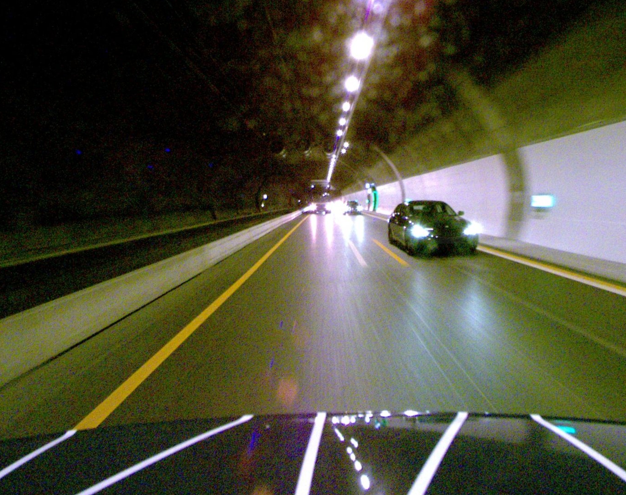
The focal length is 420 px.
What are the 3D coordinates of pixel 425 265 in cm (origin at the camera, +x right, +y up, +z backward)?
(280, -42, -1038)

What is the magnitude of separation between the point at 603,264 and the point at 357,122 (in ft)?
69.9

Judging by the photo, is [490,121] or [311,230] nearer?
[490,121]

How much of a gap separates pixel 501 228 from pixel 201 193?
1015 inches

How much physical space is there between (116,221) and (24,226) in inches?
243

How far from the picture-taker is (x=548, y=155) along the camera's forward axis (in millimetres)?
11390

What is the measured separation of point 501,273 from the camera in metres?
9.11

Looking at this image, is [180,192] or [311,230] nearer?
[311,230]

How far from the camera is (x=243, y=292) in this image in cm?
784

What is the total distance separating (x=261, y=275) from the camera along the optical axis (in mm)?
9533

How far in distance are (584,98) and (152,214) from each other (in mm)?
22372

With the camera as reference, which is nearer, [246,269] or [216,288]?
[216,288]

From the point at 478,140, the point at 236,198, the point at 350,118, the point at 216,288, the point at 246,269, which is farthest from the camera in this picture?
the point at 236,198

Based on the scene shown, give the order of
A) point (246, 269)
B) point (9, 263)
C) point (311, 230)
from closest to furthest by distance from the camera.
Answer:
point (246, 269) → point (9, 263) → point (311, 230)

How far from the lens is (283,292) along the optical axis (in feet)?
25.4

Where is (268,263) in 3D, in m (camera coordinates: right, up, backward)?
(-1.20, -0.38, -11.34)

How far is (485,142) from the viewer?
14.9 meters

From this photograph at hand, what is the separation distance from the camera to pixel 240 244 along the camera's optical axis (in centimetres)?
1365

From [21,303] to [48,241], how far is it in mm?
9160

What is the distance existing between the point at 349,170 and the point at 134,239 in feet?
160

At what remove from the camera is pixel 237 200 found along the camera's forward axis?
48.7 metres

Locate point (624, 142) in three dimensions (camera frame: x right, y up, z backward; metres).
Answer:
(6.54, 2.20, -8.44)

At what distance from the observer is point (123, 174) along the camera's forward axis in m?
21.0
